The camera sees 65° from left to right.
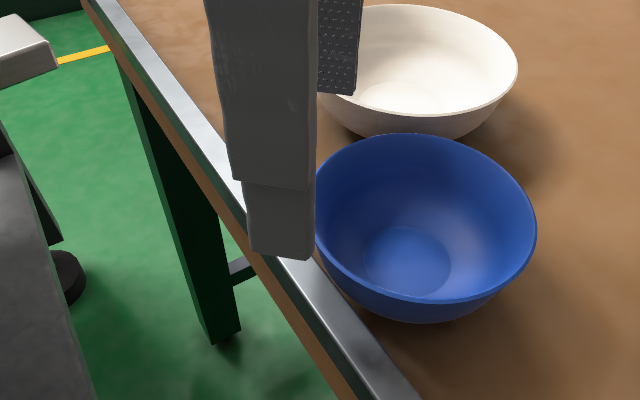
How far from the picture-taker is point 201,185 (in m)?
0.372

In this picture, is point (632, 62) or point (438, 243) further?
point (632, 62)

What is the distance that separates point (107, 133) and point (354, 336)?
1.534 m

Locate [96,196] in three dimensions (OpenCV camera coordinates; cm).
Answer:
(-61.8, -1.0, 138.0)

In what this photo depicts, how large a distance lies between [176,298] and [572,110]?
98.8 centimetres

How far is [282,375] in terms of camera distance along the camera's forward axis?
103.5cm

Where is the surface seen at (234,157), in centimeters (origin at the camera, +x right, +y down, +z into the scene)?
(-2.6, -1.3, 15.0)

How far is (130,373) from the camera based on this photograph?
103.4 centimetres

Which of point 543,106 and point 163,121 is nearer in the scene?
point 543,106

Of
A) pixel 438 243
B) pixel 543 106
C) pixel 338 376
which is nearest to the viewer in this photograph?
pixel 338 376

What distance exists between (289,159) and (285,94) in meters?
0.023

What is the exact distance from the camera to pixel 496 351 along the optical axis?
23.9cm

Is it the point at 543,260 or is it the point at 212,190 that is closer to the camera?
the point at 543,260

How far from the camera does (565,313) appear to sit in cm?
25.4

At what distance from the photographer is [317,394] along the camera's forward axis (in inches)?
39.70

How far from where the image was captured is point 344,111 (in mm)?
307

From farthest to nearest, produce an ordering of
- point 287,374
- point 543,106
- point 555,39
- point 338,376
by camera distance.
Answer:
1. point 287,374
2. point 555,39
3. point 543,106
4. point 338,376

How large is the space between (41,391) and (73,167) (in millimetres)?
973

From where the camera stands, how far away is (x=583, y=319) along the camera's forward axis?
0.252 metres

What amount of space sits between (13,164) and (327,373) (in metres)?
0.867

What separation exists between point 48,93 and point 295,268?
1.776 m

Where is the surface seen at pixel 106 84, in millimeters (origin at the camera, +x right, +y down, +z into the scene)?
(-750, -406, 1752)

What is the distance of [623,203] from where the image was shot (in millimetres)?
308
